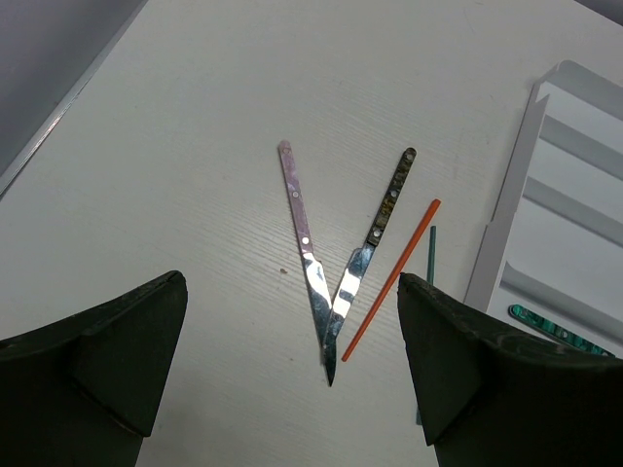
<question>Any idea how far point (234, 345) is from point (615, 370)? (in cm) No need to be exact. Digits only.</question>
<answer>32</answer>
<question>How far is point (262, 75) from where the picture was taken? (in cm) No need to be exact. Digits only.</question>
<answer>40</answer>
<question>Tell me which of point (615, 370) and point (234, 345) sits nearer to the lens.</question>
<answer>point (615, 370)</answer>
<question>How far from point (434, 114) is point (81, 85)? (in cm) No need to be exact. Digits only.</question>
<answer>37</answer>
